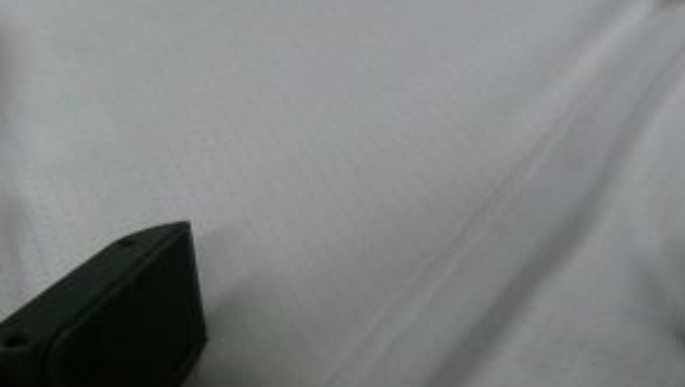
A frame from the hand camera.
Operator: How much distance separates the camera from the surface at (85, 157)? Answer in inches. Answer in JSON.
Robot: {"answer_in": 6.6}
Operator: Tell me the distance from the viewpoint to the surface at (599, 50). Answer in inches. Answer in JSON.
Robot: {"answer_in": 6.7}
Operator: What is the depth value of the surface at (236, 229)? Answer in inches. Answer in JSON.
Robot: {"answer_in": 5.9}
